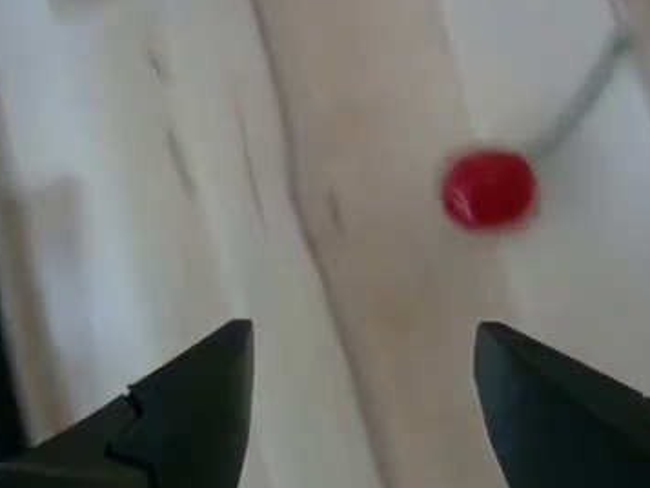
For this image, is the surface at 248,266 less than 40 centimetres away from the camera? yes
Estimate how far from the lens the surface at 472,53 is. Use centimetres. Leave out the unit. 16.6
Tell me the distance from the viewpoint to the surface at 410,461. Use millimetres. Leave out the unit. 179
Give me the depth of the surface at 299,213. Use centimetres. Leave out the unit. 18.5
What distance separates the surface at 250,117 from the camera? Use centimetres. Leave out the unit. 18.8
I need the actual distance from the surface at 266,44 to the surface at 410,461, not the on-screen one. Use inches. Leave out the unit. 5.4
